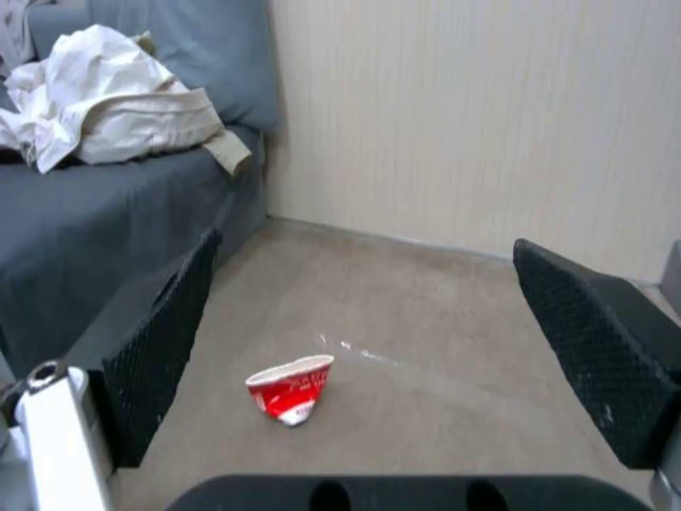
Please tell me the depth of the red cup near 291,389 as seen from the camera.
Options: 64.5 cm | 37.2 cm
64.5 cm
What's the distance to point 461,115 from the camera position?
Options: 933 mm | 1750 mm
933 mm
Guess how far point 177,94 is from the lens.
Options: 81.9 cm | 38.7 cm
81.9 cm
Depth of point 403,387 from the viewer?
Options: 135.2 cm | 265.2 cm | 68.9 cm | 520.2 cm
68.9 cm
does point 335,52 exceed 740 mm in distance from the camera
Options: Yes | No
Yes
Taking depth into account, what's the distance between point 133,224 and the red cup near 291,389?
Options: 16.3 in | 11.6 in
16.3 in
